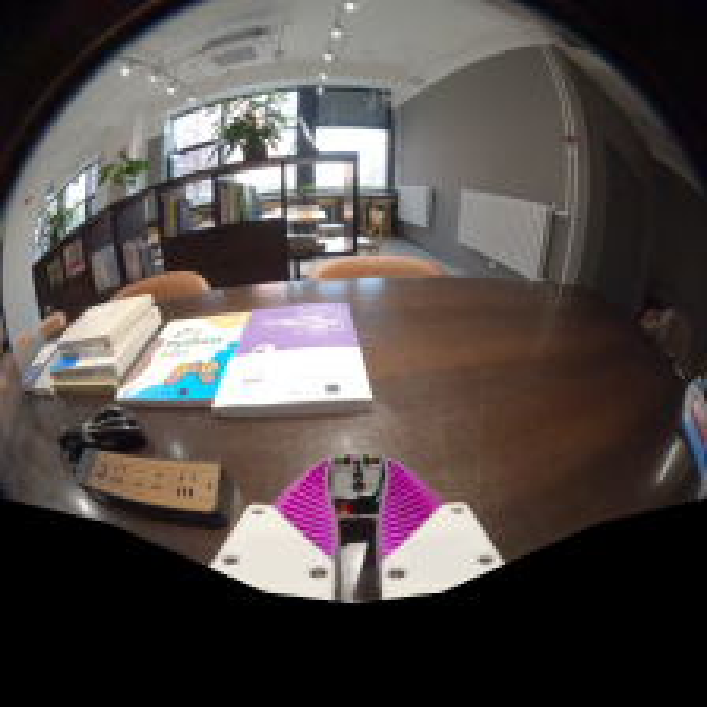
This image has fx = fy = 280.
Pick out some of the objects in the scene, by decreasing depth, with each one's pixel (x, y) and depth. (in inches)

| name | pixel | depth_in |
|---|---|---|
| green potted plant | [307, 190] | 181.3 |
| white radiator | [415, 203] | 168.5 |
| white radiator | [509, 231] | 86.6 |
| orange chair | [348, 266] | 29.9 |
| orange chair | [165, 285] | 27.9 |
| purple and white book | [304, 358] | 15.1 |
| white book | [187, 364] | 14.6 |
| power strip | [168, 490] | 7.2 |

